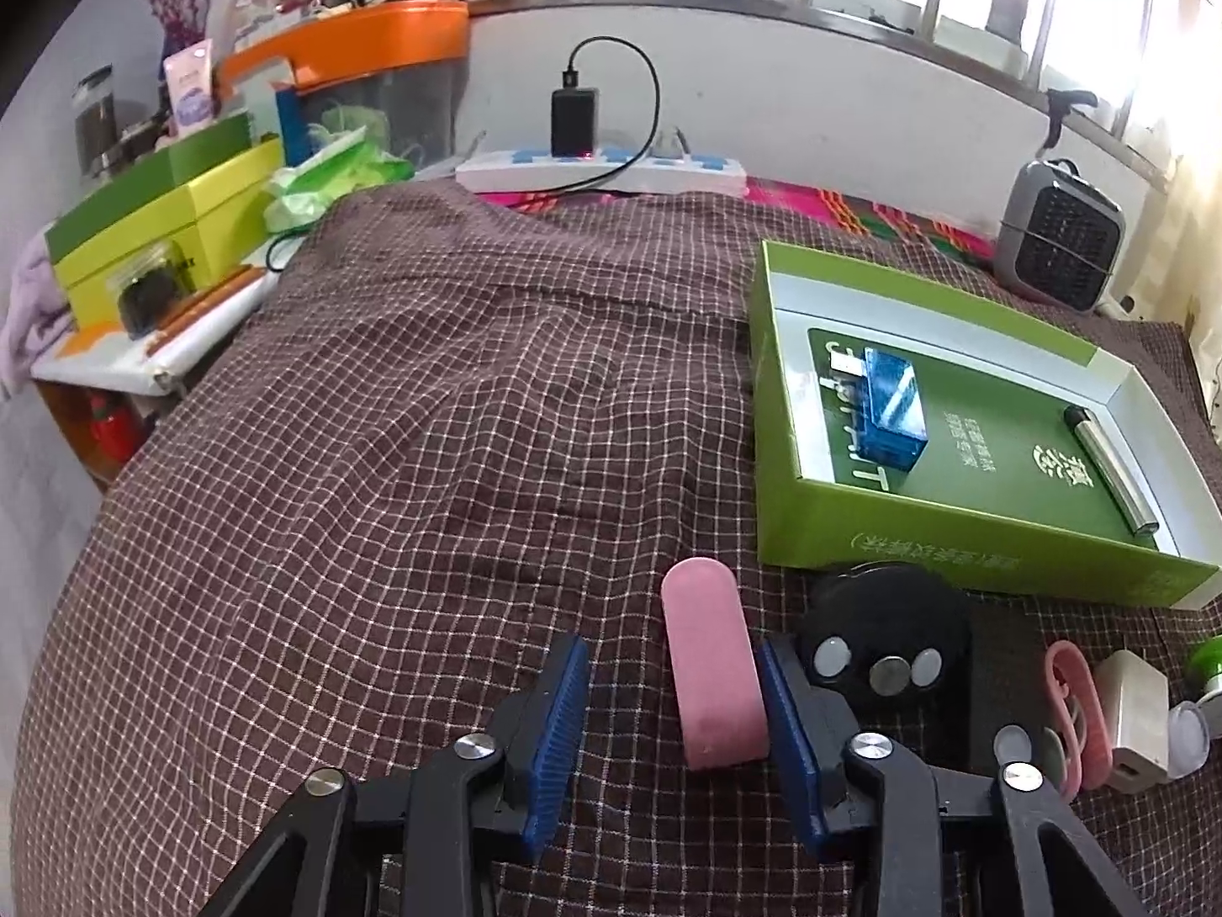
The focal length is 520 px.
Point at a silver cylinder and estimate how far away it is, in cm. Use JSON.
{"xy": [1112, 468], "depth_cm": 18.1}
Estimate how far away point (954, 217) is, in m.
0.47
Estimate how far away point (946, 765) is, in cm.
10.5
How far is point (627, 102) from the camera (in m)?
0.45
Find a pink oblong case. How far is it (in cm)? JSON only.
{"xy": [712, 665], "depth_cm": 10.6}
